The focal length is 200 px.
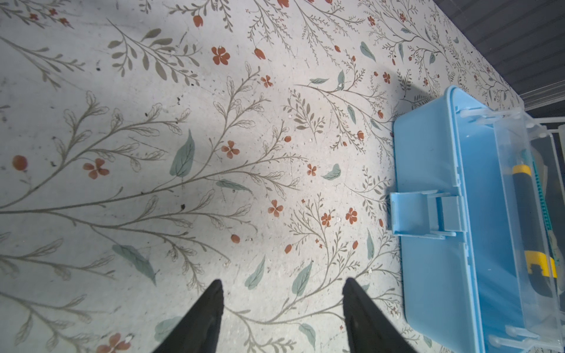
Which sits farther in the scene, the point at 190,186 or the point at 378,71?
the point at 378,71

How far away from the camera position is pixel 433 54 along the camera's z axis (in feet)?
1.204

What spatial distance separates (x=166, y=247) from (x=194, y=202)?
3.4 cm

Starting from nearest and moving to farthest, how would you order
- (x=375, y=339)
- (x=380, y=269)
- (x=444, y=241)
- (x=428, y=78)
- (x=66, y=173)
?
(x=375, y=339) → (x=66, y=173) → (x=444, y=241) → (x=380, y=269) → (x=428, y=78)

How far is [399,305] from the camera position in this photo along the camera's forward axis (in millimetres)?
235

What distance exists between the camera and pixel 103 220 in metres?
0.125

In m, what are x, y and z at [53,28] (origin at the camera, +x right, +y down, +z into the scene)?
(-0.147, -0.089, 0.127)

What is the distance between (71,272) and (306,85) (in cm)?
23.1

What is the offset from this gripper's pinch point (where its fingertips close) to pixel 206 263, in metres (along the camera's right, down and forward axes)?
(-0.057, 0.010, 0.054)

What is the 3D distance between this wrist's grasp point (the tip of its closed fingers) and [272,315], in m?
0.092

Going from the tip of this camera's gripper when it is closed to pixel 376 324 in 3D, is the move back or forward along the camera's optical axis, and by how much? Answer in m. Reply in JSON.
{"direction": "back", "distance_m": 0.028}

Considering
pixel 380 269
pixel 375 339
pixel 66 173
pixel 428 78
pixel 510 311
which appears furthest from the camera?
pixel 428 78

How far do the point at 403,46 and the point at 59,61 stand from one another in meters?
0.410

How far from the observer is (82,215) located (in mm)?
121

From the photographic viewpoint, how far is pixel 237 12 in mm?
189

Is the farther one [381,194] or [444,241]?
[381,194]

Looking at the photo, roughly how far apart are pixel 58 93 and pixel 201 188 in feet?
0.328

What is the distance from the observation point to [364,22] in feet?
0.921

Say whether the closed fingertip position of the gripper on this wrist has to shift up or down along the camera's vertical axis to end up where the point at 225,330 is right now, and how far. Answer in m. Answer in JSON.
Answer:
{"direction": "down", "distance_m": 0.057}

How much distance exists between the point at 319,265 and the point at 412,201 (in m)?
0.132

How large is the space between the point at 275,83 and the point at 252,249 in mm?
149

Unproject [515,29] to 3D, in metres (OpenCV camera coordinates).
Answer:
(0.540, -0.322, 0.461)

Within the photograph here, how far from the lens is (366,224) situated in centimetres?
22.9

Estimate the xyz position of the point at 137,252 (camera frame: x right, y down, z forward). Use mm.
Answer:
(-96, 47, 131)

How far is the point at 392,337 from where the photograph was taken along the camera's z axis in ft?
0.203

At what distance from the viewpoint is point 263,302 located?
0.537 ft

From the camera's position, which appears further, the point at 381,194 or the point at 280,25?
the point at 381,194
